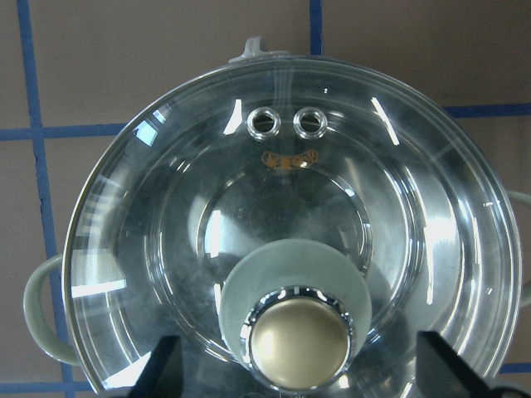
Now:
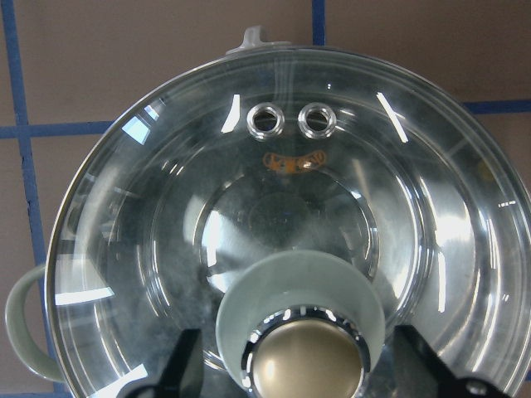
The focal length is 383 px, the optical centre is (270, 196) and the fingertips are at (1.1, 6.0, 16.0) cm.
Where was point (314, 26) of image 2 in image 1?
[312, 34]
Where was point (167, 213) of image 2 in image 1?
[174, 206]
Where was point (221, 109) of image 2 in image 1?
[224, 113]
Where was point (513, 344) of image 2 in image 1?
[493, 333]
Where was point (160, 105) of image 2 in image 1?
[167, 110]
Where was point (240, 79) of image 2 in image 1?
[241, 85]
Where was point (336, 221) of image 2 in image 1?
[332, 218]
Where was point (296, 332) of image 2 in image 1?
[290, 309]
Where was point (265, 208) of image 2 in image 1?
[264, 205]
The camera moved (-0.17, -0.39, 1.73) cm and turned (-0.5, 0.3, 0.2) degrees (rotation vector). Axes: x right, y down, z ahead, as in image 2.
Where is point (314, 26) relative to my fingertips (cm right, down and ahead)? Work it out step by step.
Same point in image 1: (312, 34)
Lens distortion: small
Corrected for the turn = (312, 34) rotated by (0.5, -0.3, -0.2) degrees = (310, 30)
Disparity in x = 310 − 314 = -4 px, too small to triangulate
Depth ≈ 29.5 cm
Right of the camera = (x − centre x) × depth / focal length = (314 − 270) × 29.5 / 383 = 3.4 cm
Down from the camera = (y − centre y) × depth / focal length = (26 − 196) × 29.5 / 383 = -13.1 cm
From the fingertips = (right, down, depth) − fingertips = (3.4, -13.1, 29.5) − (1.1, 6.0, 16.0) = (2.3, -19.1, 13.5) cm
Between the fingers? no
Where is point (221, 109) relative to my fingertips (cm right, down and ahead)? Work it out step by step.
Same point in image 1: (224, 113)
Lens distortion: small
Corrected for the turn = (224, 113) rotated by (0.5, -0.3, -0.2) degrees = (222, 110)
Disparity in x = 222 − 221 = 1 px, too small to triangulate
Depth ≈ 19.3 cm
Right of the camera = (x − centre x) × depth / focal length = (221 − 270) × 19.3 / 383 = -2.5 cm
Down from the camera = (y − centre y) × depth / focal length = (109 − 196) × 19.3 / 383 = -4.4 cm
From the fingertips = (right, down, depth) − fingertips = (-2.5, -4.4, 19.3) − (1.1, 6.0, 16.0) = (-3.6, -10.4, 3.3) cm
Between the fingers? no
